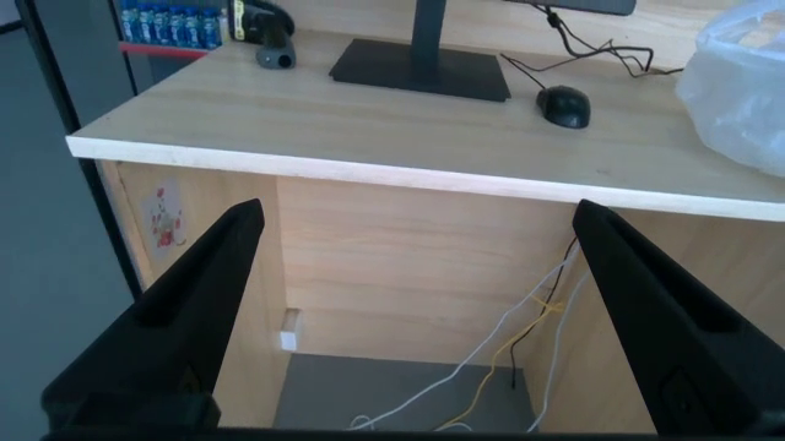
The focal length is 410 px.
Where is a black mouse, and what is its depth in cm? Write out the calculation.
Location: (562, 102)
Edges: (539, 107), (589, 107)
Apparent span = 589 − 539 = 50 px
Real span ≈ 5.4 cm
Depth = focal length × real span ÷ apparent span = 410 × 5.4 ÷ 50 = 44.3 cm
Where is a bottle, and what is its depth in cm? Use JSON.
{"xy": [211, 26], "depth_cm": 127.1}
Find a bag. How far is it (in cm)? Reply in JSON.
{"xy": [731, 83], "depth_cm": 41.0}
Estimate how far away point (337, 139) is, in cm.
38.0
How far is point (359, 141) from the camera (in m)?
0.380
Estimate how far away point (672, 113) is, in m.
0.529
